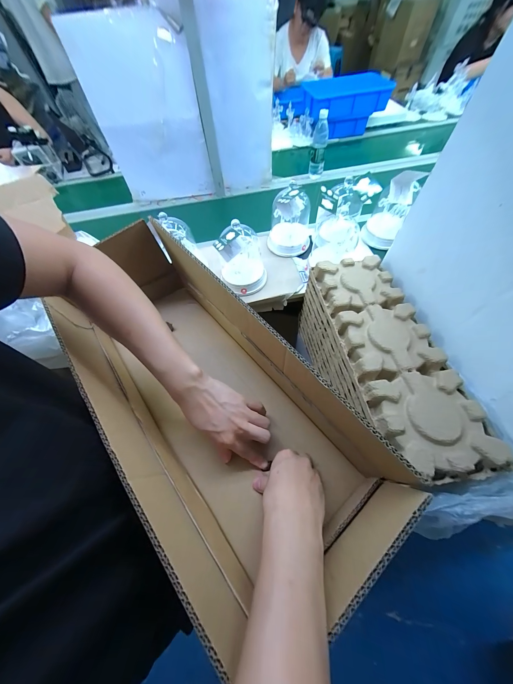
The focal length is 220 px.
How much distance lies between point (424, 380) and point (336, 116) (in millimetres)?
1467

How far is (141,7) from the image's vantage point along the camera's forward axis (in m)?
0.678

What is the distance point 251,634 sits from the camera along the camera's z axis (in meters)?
0.148

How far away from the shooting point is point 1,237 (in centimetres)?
20.2

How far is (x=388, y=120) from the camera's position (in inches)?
50.75

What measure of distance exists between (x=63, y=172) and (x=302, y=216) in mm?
1407

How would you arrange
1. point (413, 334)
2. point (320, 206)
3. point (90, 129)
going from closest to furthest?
point (413, 334) < point (320, 206) < point (90, 129)

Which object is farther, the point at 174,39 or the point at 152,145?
the point at 152,145

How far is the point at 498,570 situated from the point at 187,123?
85.83 inches

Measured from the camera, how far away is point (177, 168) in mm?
961

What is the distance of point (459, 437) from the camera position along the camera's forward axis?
38.4cm

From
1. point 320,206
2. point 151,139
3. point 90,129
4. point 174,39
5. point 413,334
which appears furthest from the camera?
point 90,129

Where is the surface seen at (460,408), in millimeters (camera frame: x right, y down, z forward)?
(375, 123, 408)

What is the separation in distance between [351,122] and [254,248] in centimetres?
112.6

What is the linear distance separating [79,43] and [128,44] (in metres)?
0.198

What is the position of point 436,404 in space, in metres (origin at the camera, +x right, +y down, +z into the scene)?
(0.330, 0.115, 0.409)

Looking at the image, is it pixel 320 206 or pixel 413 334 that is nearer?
pixel 413 334

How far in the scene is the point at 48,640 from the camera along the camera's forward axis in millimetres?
142

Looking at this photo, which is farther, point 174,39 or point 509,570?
point 509,570

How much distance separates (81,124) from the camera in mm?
1109

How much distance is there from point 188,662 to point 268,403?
126.0cm

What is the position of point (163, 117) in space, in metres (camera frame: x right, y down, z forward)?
(-0.337, -0.818, 0.810)

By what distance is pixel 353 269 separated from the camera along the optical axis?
606 millimetres
